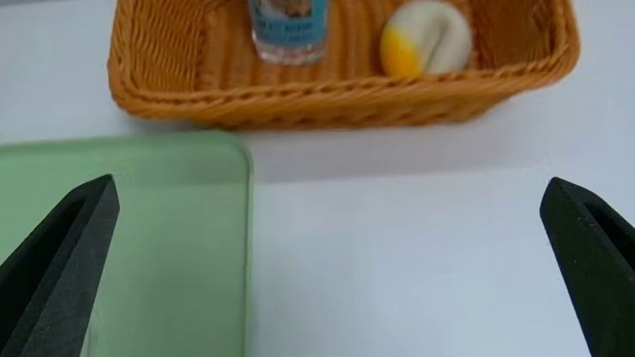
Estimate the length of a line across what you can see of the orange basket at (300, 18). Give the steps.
Physical size ≈ 29.8 cm
Edge pixels: (115, 18), (574, 18)
Size in the image = 574 − 115 = 459 px
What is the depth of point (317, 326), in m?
0.369
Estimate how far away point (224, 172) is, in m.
0.425
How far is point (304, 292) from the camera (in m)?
0.380
